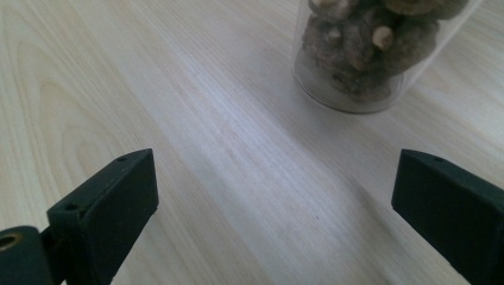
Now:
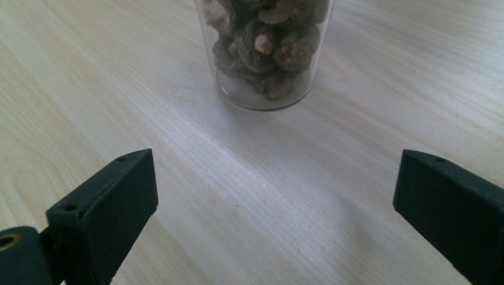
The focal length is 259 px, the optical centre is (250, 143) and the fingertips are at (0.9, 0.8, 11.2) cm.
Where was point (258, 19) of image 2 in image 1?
[382, 7]
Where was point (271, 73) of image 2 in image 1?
[369, 71]
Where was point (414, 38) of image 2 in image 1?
out of view
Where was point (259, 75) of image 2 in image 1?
[357, 72]
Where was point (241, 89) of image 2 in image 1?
[323, 85]
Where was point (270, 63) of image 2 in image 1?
[377, 61]
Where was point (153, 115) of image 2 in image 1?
[225, 101]
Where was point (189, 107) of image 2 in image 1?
[265, 97]
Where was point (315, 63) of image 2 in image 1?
[421, 67]
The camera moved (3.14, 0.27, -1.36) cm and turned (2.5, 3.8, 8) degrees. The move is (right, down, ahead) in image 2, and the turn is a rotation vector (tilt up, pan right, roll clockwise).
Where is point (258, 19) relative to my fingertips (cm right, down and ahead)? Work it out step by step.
Same point in image 1: (382, 7)
Lens distortion: small
With the camera's turn undone = (382, 7) rotated by (-2.5, -3.8, -8) degrees = (340, 10)
Disparity in x = 340 - 258 = 82 px
Pixels from centre = 340 - 250 = 90 px
Depth = (focal length × move right - pixels from centre × move ahead) / disparity = (259 × 3.14 - 90 × (-1.36)) / 82 = (813.26 - (-122.4)) / 82 = 935.66 / 82 = 11.4 cm
Right of the camera = (x - centre x) × depth / focal length = (258 - 250) × 11.4 / 259 = 0.4 cm
Down from the camera = (y - centre y) × depth / focal length = (19 - 143) × 11.4 / 259 = -5.5 cm
Offset = (right, down, depth) - fingertips = (0.4, -5.5, 11.4) - (0.9, 0.8, 11.2) = (-0.5, -6.3, 0.2) cm
Would closing now pinch that exact spot? no
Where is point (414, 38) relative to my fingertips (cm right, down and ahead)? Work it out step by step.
Same point in image 1: out of view, so can't triangulate
Depth by eye ≈ 17.6 cm
Right of the camera = (x - centre x) × depth / focal length = (414 - 250) × 17.6 / 259 = 11.1 cm
Down from the camera = (y - centre y) × depth / focal length = (38 - 143) × 17.6 / 259 = -7.1 cm
Offset = (right, down, depth) - fingertips = (11.1, -7.1, 17.6) - (0.9, 0.8, 11.2) = (10.2, -7.9, 6.4) cm
Would closing now pinch that exact spot? no
